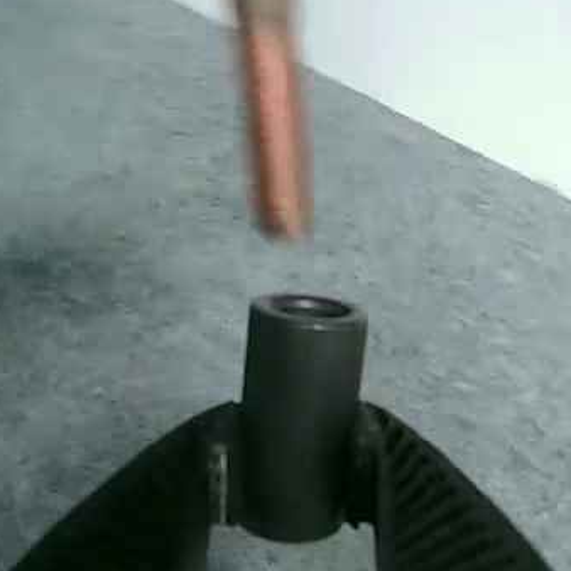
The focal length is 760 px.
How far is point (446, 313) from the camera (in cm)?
34.8
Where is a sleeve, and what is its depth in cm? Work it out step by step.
Location: (301, 379)
Opposite edges: (238, 411), (356, 425)
Size in pixels = √((356 − 238)² + (425 − 411)²) = 119 px
True size ≈ 1.9 cm
Depth = focal length × true size ÷ size in pixels = 760 × 1.9 ÷ 119 = 12.1 cm
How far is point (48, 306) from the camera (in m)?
0.29
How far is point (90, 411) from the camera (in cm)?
25.8
